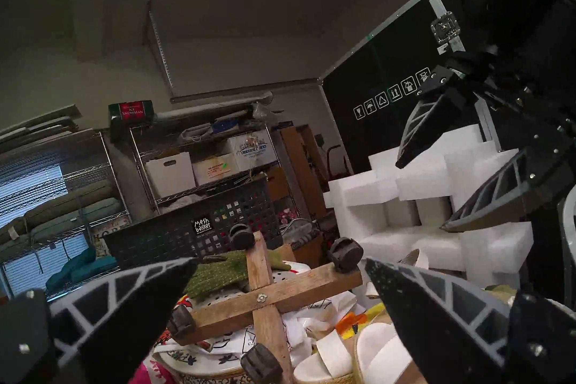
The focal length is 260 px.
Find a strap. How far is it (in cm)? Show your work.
Location: (331, 348)
Edges: (322, 361), (346, 348)
Size in the image = sqrt((346 - 322)^2 + (361 - 348)^2) = 27 px
Physical size: about 3.2 cm
Depth = focal length * physical size / size in the image = 260 * 3.2 / 27 = 30.8 cm
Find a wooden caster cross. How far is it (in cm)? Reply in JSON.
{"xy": [267, 363], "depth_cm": 29.0}
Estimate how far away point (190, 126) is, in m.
2.34
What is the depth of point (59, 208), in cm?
161.8
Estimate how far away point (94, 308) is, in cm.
6.5
